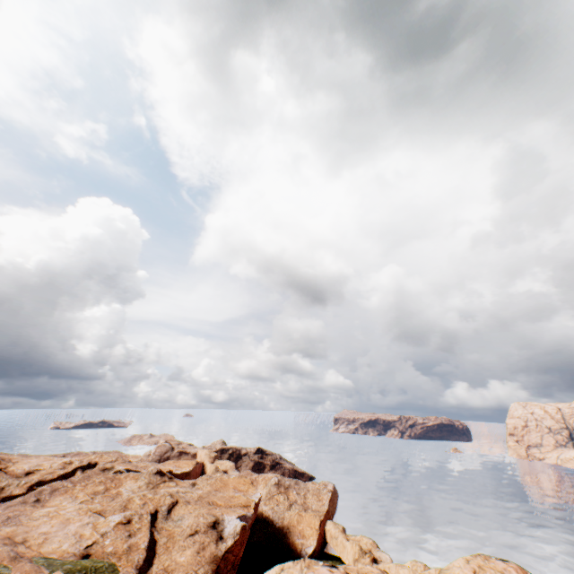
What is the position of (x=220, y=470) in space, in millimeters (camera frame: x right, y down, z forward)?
(-18188, 49927, 78125)

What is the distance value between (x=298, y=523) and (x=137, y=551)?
3294 cm

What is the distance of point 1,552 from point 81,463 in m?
47.1

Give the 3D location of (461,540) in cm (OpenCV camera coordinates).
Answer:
(3618, 5255, 5953)

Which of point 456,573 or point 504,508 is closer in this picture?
point 456,573

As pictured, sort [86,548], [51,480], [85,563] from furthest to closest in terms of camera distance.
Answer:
[51,480], [86,548], [85,563]

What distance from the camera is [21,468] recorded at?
6094 cm

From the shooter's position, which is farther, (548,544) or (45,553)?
(548,544)

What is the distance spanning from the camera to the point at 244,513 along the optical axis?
40.1 meters

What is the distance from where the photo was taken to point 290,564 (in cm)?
2509

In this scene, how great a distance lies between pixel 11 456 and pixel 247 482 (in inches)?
2372

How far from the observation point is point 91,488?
163ft

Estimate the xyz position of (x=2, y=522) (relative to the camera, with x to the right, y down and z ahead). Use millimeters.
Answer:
(-33517, 27711, 33781)

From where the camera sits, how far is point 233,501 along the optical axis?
46.4 m

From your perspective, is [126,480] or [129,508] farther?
[126,480]

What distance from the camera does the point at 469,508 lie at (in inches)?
3027

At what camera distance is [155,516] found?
3878 cm

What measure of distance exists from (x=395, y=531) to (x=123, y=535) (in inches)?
2243

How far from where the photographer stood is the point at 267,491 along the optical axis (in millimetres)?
65000

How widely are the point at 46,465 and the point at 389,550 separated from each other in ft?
249

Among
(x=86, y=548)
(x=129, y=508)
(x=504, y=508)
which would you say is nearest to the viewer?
(x=86, y=548)

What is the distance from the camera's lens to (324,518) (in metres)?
54.3

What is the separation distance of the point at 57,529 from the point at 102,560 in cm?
860
